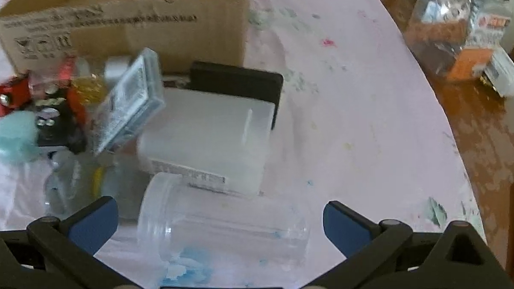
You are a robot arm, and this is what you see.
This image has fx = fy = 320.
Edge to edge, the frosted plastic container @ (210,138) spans 3.2 in.
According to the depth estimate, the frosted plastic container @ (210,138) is 7.9 in from the camera.
